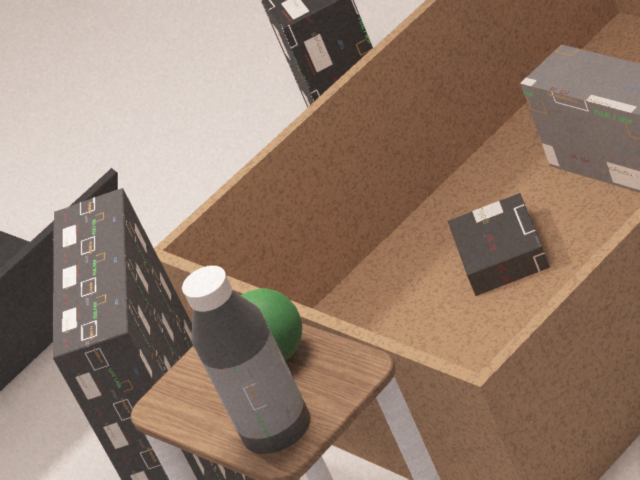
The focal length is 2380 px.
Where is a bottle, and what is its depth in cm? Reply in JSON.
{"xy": [244, 364], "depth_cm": 157.3}
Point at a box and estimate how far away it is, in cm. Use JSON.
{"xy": [498, 244], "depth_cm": 212.5}
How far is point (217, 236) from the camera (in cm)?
208.7
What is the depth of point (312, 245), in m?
2.17
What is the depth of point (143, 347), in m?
1.78
